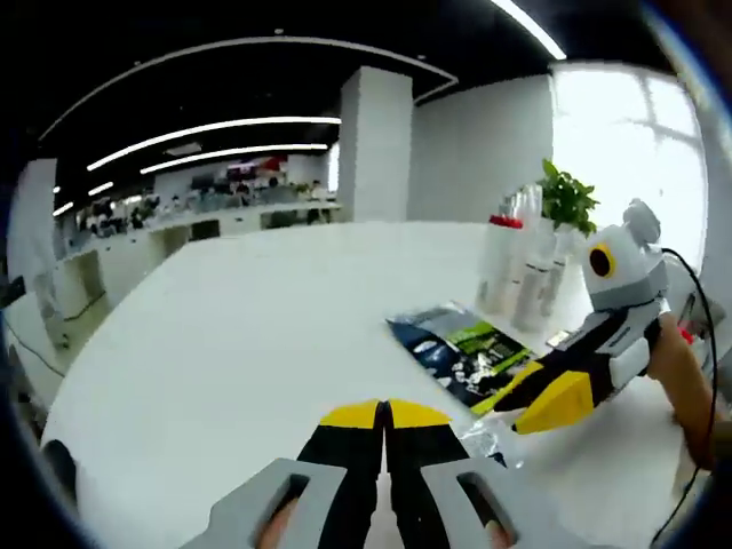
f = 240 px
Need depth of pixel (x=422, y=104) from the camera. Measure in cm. Approx. 302.8 centimeters
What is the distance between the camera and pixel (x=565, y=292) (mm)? Approx. 396 millimeters
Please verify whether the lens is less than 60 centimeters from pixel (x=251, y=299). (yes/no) Yes
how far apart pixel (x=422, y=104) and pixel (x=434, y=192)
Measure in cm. Approx. 159.7 centimeters
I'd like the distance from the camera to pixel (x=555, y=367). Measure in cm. Approx. 13.6 centimeters
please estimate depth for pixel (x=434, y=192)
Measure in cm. Approx. 324.6 centimeters
